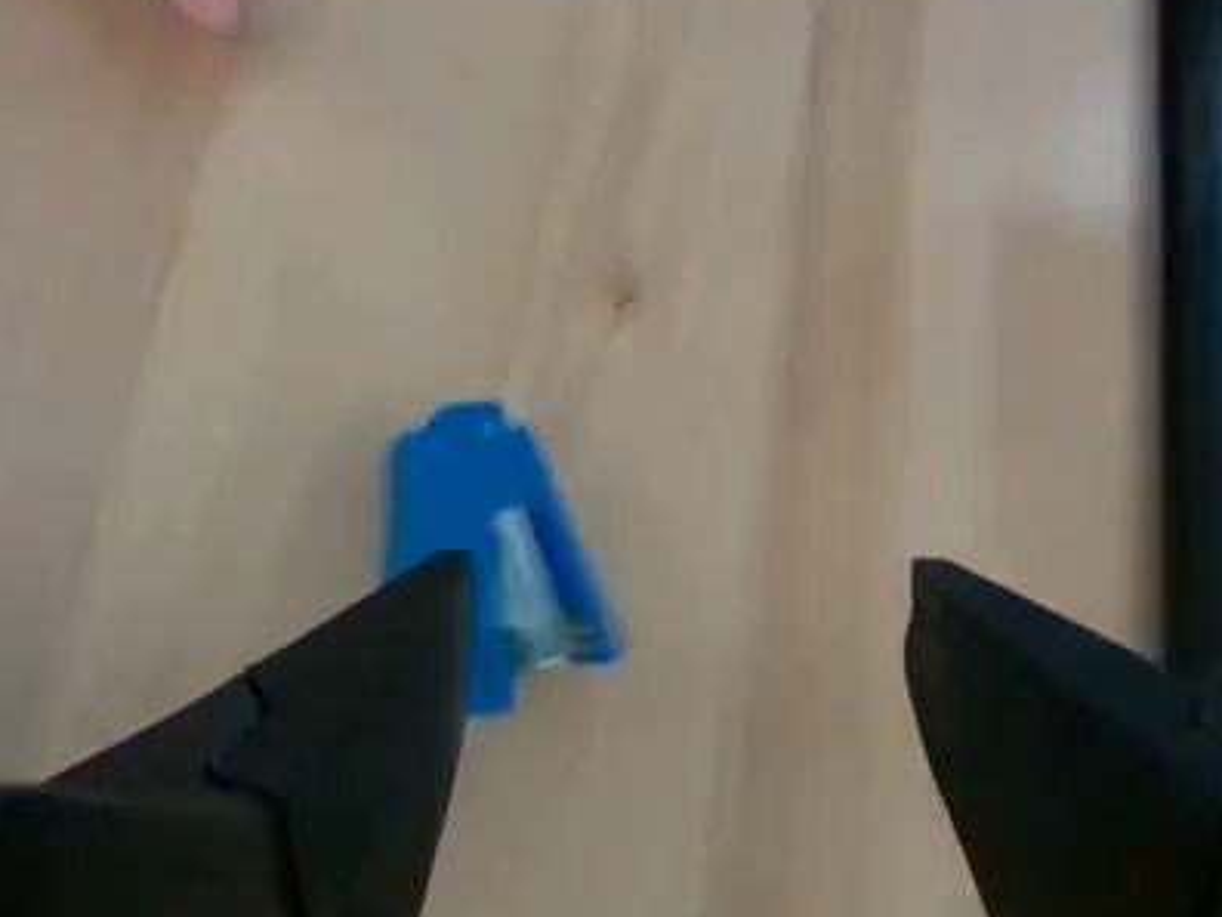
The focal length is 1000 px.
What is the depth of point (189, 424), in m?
0.127
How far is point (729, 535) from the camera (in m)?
0.156
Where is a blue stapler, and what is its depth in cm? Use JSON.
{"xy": [470, 480], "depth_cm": 12.5}
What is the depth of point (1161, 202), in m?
0.216
